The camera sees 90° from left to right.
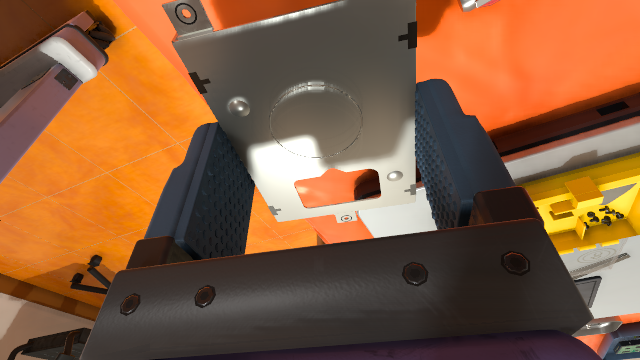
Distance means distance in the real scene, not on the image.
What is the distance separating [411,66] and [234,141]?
7.1 centimetres

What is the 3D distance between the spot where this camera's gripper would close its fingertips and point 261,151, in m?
0.026

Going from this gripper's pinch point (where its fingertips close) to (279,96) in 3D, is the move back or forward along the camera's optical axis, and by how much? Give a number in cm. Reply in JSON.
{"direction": "back", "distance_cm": 1.8}

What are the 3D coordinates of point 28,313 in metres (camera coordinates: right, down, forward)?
(-1.893, 0.867, 2.085)

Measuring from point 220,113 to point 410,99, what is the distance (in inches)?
2.70

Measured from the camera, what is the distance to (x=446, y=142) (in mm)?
90

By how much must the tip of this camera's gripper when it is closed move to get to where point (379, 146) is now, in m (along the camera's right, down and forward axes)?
(0.023, 0.003, 0.001)

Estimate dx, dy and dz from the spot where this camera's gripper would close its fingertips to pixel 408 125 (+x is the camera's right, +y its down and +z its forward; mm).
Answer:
(32, -5, -7)

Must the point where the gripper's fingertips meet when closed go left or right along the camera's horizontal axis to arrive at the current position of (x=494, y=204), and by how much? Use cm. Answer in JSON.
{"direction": "right", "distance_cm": 3.8}

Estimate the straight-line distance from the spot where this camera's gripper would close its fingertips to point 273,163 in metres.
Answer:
0.024

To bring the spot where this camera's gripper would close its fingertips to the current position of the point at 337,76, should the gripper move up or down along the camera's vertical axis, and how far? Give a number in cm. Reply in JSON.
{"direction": "up", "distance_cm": 1.8}

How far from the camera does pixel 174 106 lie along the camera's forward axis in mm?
1080

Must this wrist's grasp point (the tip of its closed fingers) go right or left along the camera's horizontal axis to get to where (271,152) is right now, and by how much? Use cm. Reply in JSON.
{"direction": "left", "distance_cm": 2.2}

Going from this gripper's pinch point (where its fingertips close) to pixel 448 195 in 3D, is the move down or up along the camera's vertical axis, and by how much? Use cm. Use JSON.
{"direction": "down", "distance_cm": 2.0}

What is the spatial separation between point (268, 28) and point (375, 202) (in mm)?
96

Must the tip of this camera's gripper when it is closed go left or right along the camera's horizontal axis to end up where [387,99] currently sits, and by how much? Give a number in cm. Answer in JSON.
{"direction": "right", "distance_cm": 2.2}

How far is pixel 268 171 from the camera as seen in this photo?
14.1 cm

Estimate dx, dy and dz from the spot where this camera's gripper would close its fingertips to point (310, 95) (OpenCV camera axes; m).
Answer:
(-0.005, -0.013, -0.018)

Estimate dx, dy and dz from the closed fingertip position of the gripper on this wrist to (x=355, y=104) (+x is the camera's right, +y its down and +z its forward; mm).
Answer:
(11, -11, -15)

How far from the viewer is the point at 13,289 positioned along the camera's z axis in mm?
2042
